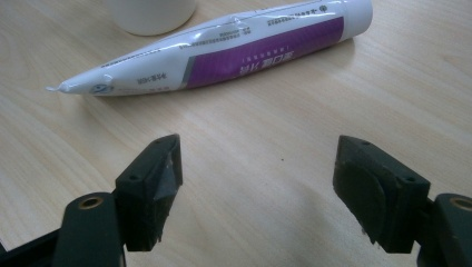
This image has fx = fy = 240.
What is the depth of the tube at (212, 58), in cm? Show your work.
Actual span ≈ 3.6 cm
Edge pixels: (202, 23), (220, 82)
Span in the image = √((220 − 202)² + (82 − 23)²) = 62 px
Distance from the camera = focal length × actual span ÷ span in the image = 240 × 3.6 ÷ 62 = 13.9 cm
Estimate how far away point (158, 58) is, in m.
0.136
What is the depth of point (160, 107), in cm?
15.6
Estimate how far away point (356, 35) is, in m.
0.169
